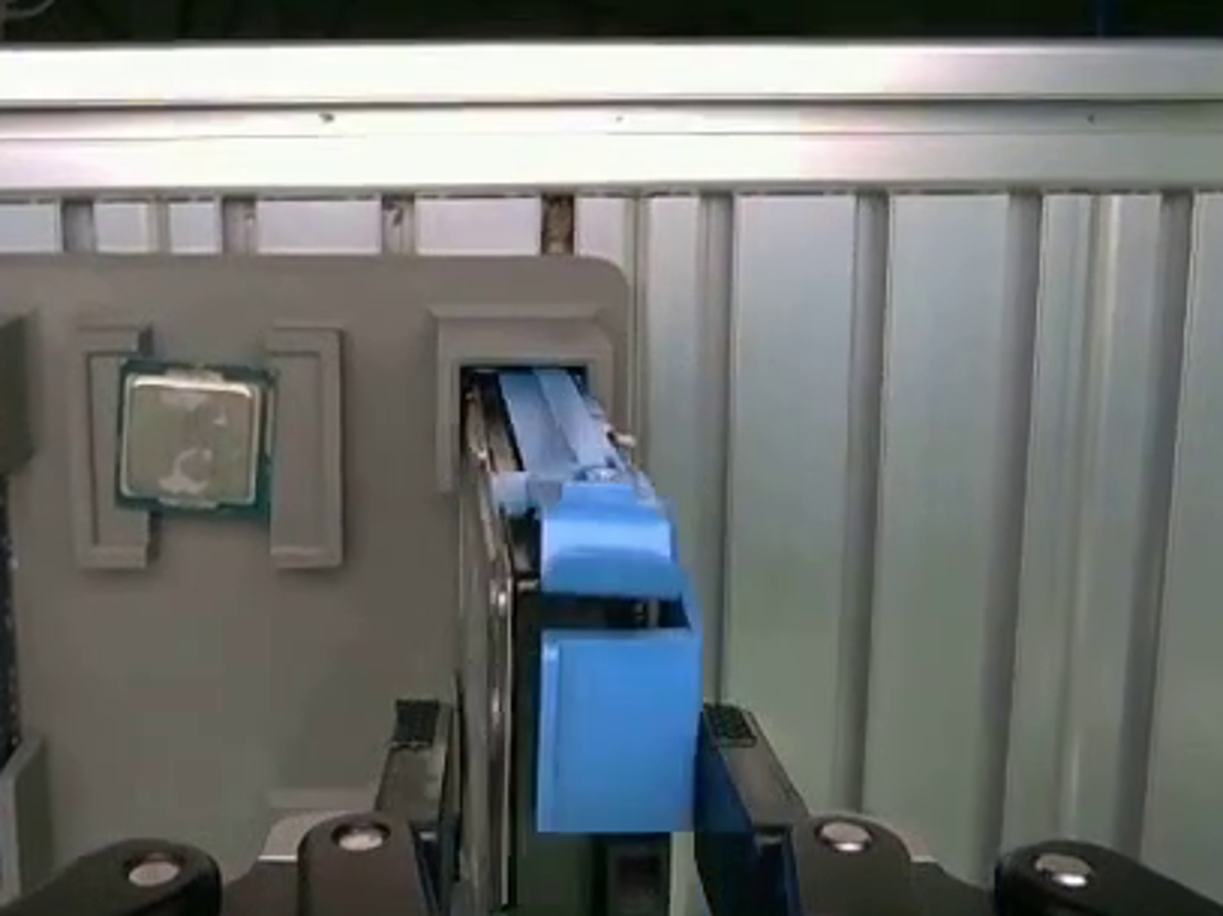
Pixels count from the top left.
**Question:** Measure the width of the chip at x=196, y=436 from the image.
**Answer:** The true width of the chip at x=196, y=436 is 36 mm.

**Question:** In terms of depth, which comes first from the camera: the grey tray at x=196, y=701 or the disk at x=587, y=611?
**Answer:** Looking at the grey tray at x=196, y=701 and the disk at x=587, y=611, the camera sits closer to the disk.

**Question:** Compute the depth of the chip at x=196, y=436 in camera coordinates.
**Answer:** Measured from the camera, the chip at x=196, y=436 is 285 mm away.

